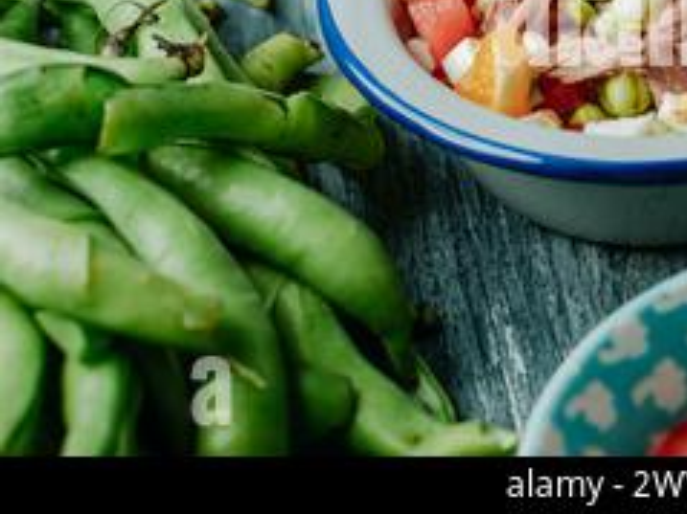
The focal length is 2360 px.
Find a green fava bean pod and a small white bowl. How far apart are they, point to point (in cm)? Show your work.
Green fava bean pod: pixel (199, 274), depth ~ 60.1 cm
Small white bowl: pixel (671, 162), depth ~ 61.6 cm
Gap in the image plane ~ 12.4 cm
Depth gap = 61.6 - 60.1 = 1.5 cm
Straight-line distance = sqrt(gap in the image plane**2 + depth gap**2) = sqrt(12.4**2 + 1.5**2) = 12.5 cm
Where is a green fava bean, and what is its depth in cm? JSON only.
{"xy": [294, 236], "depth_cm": 62.7}
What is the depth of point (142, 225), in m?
0.612
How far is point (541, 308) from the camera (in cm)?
67.2
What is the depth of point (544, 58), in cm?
66.9
